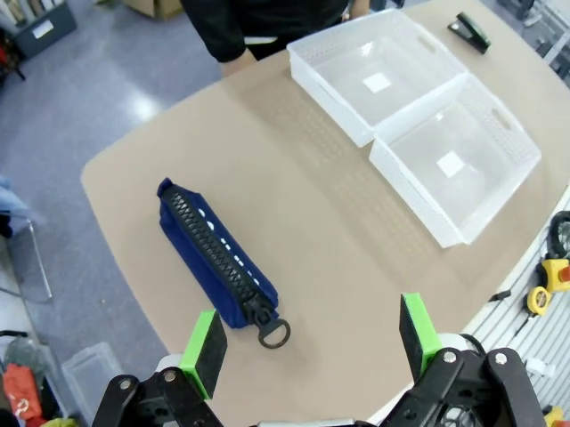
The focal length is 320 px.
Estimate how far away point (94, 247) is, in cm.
134.5
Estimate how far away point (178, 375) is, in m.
0.103
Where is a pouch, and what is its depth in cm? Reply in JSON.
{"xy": [219, 258], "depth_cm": 36.2}
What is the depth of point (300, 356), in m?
0.417
